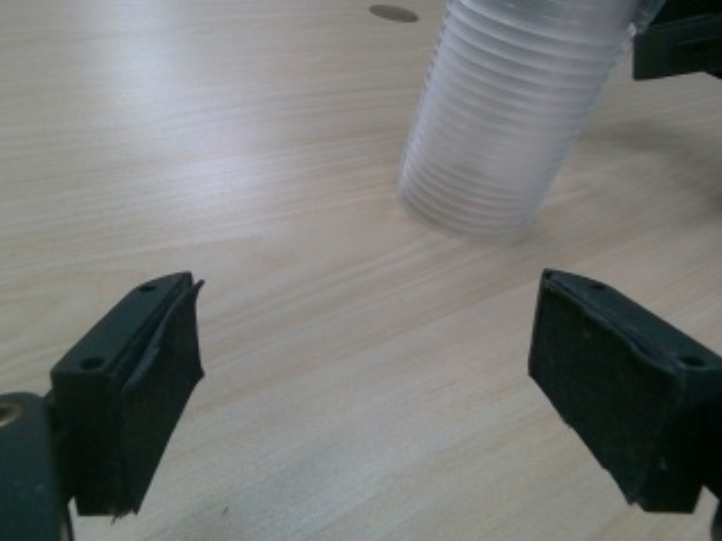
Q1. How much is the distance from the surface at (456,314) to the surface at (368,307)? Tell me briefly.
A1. The distance from the surface at (456,314) to the surface at (368,307) is 3.5 centimeters.

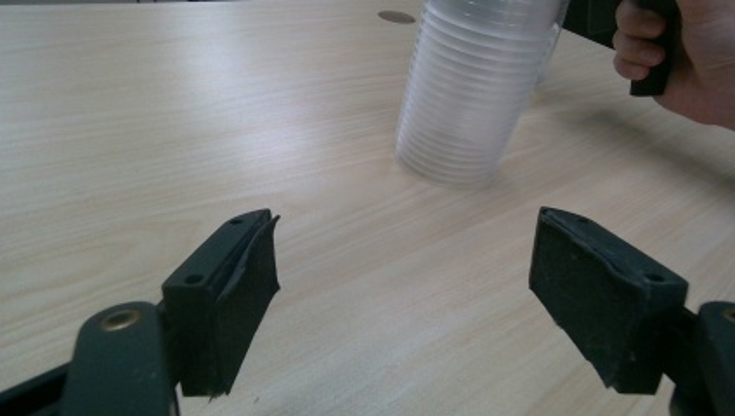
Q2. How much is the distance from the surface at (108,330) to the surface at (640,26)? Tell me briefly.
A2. The distance from the surface at (108,330) to the surface at (640,26) is 34.0 centimeters.

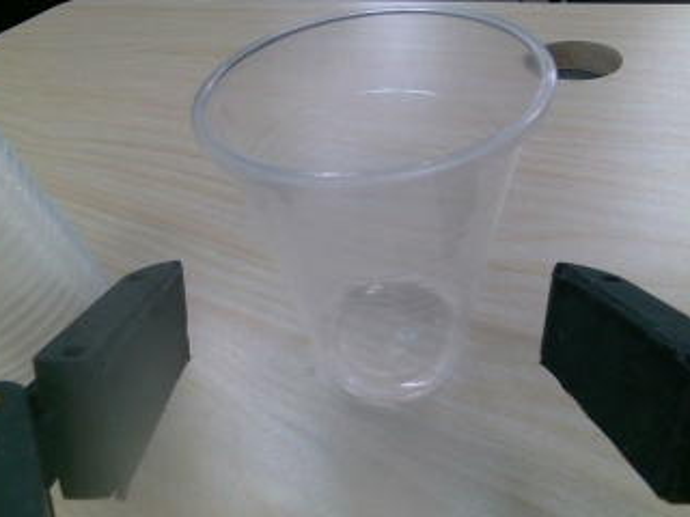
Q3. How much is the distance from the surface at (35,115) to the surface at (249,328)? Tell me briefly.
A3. The distance from the surface at (35,115) to the surface at (249,328) is 27.1 centimeters.

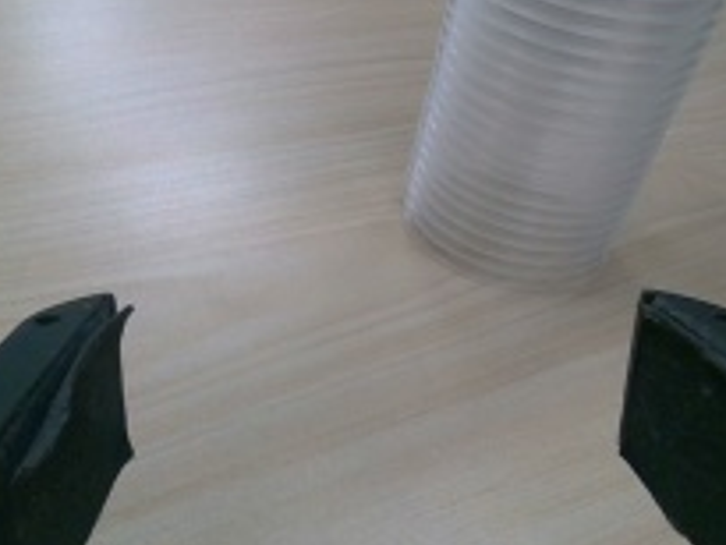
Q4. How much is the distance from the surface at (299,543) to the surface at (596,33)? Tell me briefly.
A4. The distance from the surface at (299,543) to the surface at (596,33) is 14.0 centimeters.

